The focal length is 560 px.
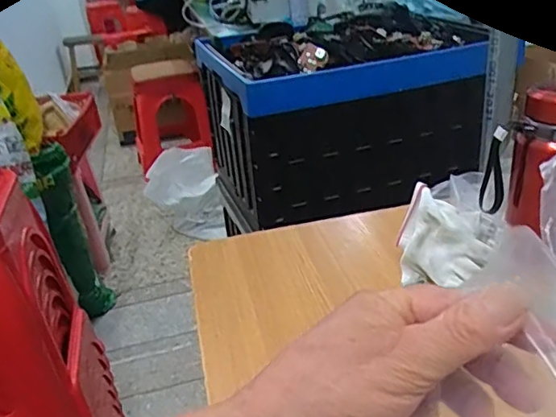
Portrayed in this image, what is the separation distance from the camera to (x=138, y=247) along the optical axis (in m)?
2.76

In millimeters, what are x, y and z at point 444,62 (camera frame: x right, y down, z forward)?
(382, -335, 1280)

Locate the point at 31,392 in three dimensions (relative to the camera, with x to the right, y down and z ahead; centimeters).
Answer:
(-47.6, 35.6, 107.9)

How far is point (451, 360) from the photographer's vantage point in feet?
0.77

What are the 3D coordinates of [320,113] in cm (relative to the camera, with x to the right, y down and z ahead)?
(9.4, -21.2, 123.7)

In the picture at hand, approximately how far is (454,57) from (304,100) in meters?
0.38

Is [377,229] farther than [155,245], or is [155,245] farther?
[155,245]

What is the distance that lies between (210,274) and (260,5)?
1879 millimetres

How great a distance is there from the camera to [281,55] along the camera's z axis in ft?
4.14

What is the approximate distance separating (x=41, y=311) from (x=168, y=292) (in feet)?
3.97

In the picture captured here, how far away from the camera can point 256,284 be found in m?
0.70

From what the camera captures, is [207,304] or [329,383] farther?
[207,304]

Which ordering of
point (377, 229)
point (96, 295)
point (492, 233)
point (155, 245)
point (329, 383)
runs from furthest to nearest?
point (155, 245)
point (96, 295)
point (377, 229)
point (492, 233)
point (329, 383)

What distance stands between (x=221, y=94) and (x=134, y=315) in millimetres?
1113

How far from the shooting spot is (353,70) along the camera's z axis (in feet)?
3.96

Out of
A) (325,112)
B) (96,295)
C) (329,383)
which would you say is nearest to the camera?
(329,383)

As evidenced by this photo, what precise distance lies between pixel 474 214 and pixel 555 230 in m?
0.15

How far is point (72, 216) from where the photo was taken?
2.17m

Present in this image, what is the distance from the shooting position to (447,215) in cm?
64.8

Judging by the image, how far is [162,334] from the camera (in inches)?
79.95

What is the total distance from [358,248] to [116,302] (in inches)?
71.77

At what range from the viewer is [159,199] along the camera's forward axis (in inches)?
109.56

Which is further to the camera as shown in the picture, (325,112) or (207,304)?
(325,112)
